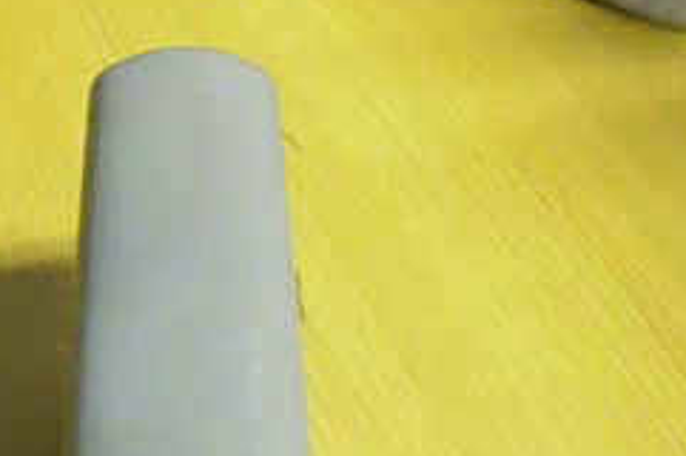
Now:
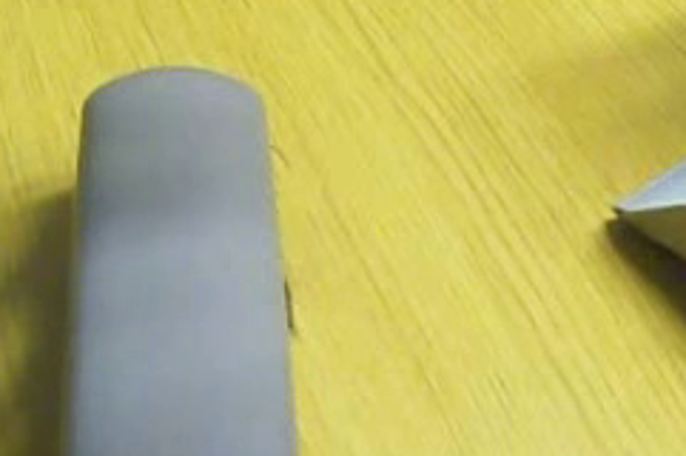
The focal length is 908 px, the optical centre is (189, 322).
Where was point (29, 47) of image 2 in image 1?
out of view
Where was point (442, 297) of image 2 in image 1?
hidden
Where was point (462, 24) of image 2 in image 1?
[289, 168]
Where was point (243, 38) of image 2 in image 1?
hidden
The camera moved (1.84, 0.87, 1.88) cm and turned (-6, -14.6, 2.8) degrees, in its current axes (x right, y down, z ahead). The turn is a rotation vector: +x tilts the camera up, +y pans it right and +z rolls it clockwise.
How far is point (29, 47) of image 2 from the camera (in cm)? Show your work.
In image 1: out of view, so can't triangulate
Depth by eye: about 21.9 cm
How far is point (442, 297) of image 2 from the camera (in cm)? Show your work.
In image 1: hidden, so can't triangulate
Depth by eye: about 18.2 cm
